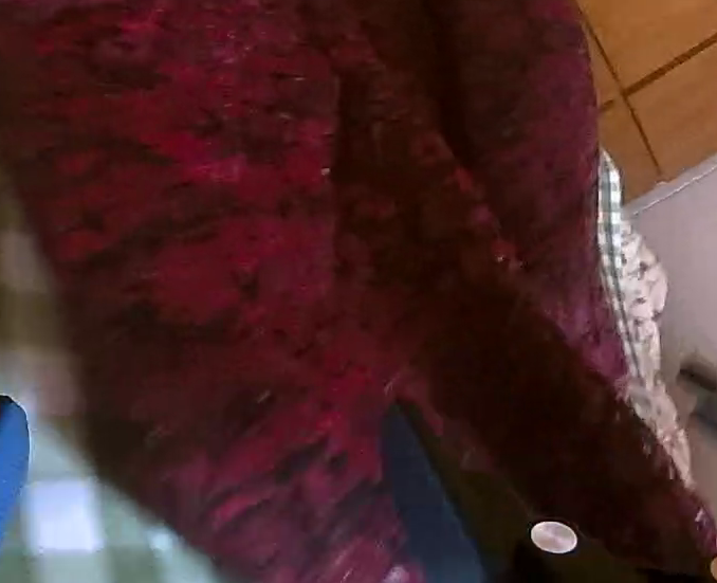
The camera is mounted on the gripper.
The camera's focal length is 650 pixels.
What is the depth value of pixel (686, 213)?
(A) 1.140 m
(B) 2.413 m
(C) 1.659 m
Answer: (A) 1.140 m
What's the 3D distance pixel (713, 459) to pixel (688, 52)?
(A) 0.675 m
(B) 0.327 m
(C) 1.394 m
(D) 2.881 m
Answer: (A) 0.675 m
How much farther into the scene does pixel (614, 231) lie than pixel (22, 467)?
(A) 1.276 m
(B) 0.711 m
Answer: (B) 0.711 m
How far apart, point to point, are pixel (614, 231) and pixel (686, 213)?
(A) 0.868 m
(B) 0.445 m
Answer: (B) 0.445 m
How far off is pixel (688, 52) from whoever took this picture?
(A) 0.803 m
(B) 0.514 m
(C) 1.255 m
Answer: (A) 0.803 m
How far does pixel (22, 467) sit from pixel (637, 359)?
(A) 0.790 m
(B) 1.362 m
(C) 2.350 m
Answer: (A) 0.790 m
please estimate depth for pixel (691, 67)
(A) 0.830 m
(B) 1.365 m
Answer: (A) 0.830 m
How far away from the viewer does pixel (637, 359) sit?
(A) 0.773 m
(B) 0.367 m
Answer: (A) 0.773 m
